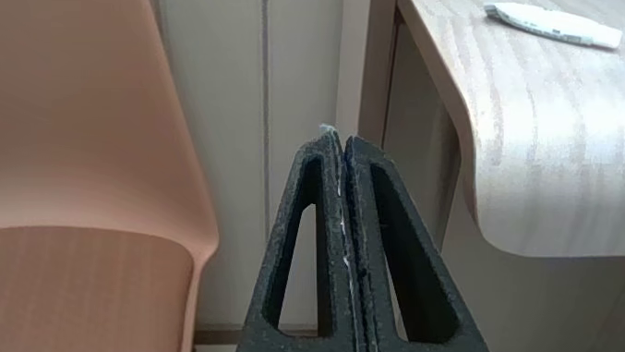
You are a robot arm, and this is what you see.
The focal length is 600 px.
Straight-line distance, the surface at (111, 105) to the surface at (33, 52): 9 centimeters.
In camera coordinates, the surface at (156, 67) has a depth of 56 centimeters.
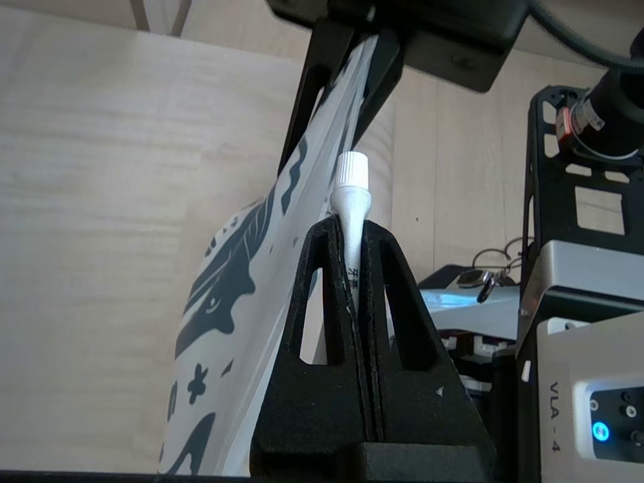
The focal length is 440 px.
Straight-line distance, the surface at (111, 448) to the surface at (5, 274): 11 centimeters.
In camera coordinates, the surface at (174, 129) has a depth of 28 centimeters.
